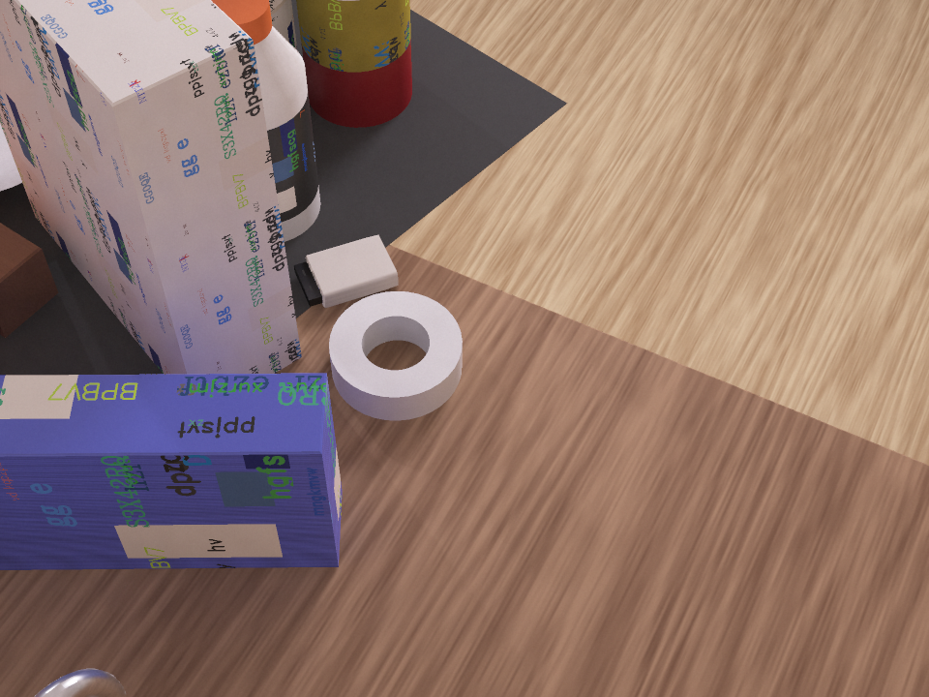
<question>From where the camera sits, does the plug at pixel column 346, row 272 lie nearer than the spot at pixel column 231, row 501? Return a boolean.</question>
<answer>false</answer>
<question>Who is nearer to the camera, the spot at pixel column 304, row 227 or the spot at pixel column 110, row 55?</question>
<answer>The spot at pixel column 110, row 55, it seems.</answer>
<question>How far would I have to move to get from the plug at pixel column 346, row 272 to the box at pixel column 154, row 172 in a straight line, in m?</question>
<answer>Looks like 0.174 m.</answer>
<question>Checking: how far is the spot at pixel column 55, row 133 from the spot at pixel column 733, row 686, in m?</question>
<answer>~0.360 m</answer>
